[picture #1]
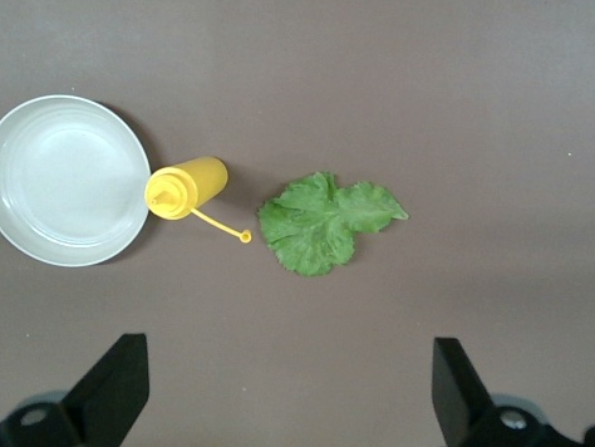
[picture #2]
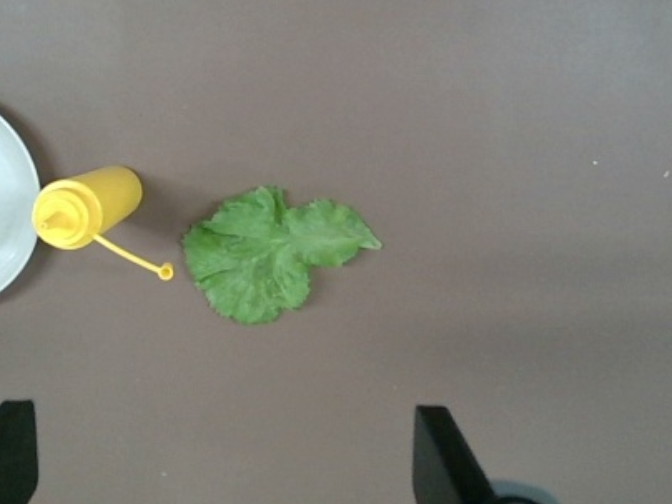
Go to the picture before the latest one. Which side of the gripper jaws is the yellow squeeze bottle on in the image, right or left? Left.
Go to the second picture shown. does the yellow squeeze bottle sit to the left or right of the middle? Left.
